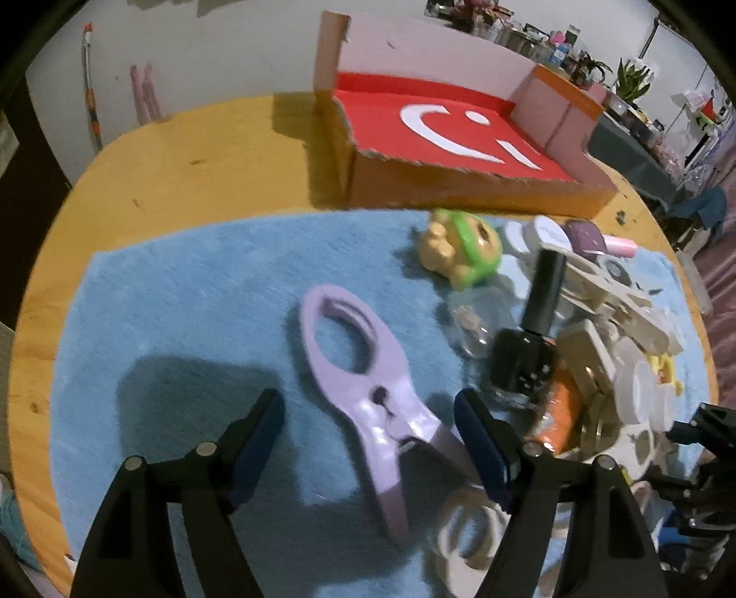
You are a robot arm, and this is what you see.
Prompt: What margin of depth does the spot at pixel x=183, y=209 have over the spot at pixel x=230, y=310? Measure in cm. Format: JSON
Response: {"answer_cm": 2.9}

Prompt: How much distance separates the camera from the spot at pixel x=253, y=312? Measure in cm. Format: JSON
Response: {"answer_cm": 13.2}

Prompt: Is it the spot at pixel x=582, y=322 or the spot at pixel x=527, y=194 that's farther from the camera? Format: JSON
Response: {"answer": "spot at pixel x=527, y=194"}

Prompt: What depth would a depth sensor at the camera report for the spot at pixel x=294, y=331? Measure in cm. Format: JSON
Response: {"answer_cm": 13.1}

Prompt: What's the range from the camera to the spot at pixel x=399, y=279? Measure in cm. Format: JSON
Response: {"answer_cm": 14.9}

